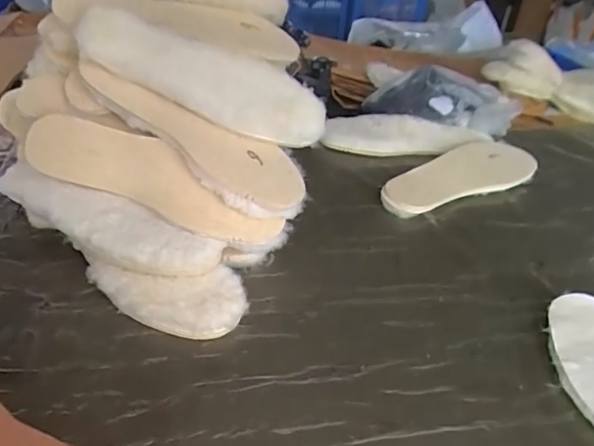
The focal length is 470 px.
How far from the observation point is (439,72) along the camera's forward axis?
78.8 cm

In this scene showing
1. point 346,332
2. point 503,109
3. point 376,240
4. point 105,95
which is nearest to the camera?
point 346,332

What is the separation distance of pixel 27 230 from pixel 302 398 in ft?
1.167

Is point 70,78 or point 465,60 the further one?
point 465,60

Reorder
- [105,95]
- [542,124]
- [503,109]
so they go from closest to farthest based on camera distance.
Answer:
[105,95] → [503,109] → [542,124]

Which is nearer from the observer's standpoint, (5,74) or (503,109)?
(503,109)

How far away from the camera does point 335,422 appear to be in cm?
36.4

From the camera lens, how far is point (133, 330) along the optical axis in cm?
42.1

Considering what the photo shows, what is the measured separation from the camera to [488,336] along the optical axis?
45.3cm

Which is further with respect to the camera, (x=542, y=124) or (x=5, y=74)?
(x=5, y=74)

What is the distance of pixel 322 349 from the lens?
1.373ft

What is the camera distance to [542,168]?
2.368 feet

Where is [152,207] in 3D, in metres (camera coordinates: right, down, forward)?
(-0.143, -0.015, 0.464)

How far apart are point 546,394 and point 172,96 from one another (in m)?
0.451

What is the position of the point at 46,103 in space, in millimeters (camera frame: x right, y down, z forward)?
(-278, -132, 519)

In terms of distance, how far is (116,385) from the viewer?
1.215ft

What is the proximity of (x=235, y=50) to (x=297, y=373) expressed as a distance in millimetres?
369

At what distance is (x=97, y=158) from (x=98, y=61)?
101 millimetres

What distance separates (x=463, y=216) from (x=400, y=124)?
0.214 m

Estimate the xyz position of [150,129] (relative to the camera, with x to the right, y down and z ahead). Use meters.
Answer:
(-0.153, -0.098, 0.490)

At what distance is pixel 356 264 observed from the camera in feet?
1.749

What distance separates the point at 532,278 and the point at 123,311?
0.428m

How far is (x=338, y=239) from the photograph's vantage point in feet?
1.850
